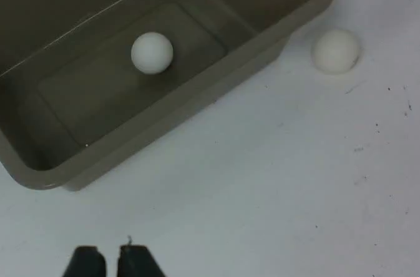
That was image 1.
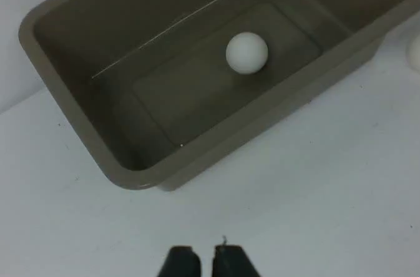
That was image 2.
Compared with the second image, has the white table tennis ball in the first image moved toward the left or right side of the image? Left
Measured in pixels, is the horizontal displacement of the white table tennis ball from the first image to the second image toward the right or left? Right
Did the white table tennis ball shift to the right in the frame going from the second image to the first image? No
